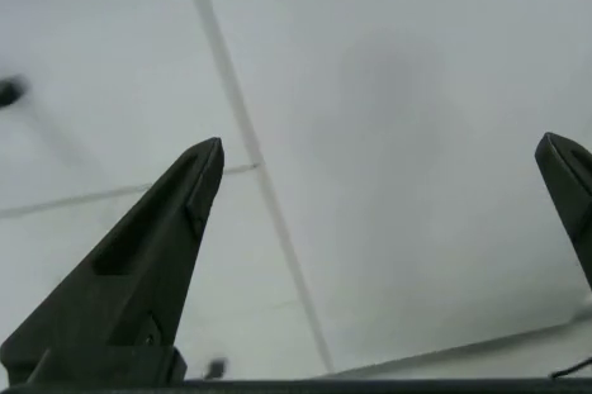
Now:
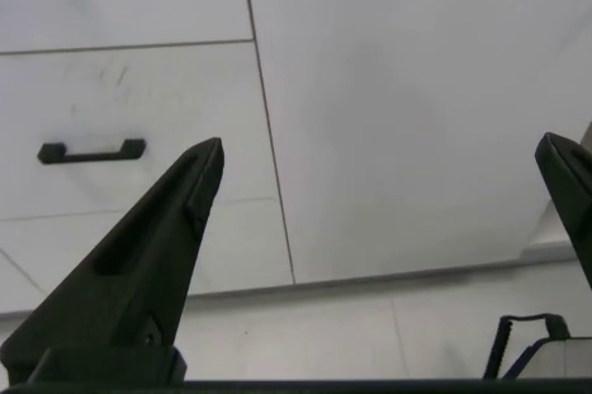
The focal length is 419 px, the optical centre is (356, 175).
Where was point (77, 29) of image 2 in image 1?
[75, 182]
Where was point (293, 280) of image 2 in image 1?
[327, 369]
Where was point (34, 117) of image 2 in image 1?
[45, 262]
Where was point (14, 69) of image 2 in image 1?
[18, 224]
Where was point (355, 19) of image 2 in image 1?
[363, 132]
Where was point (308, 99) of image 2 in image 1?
[323, 211]
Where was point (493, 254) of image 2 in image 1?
[542, 319]
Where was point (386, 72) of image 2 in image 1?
[403, 175]
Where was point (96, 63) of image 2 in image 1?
[99, 209]
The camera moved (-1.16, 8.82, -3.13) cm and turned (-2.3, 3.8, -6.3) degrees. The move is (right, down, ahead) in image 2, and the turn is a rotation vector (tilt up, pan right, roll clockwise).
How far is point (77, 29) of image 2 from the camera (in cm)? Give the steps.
In image 1: (75, 182)
Lens distortion: small
Corrected for the turn = (75, 182) rotated by (2.3, -3.8, 6.3) degrees = (34, 131)
Parallax in y = 131 - 29 = 102 px
Pixels from centre = 131 - 175 = -44 px
Depth = (focal length * move down - pixels from centre * move ahead) / parallax = (419 * 8.82 - (-44) * (-3.13)) / 102 = (3695.58 - 137.72) / 102 = 3557.86 / 102 = 34.9 cm
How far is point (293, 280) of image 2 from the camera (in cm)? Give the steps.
In image 1: (327, 369)
Lens distortion: small
Corrected for the turn = (327, 369) rotated by (2.3, -3.8, 6.3) degrees = (280, 345)
Parallax in y = 345 - 280 = 65 px
Pixels from centre = 345 - 175 = 170 px
Depth = (focal length * move down - pixels from centre * move ahead) / parallax = (419 * 8.82 - 170 * (-3.13)) / 65 = (3695.58 - (-532.1)) / 65 = 4227.68 / 65 = 65.0 cm
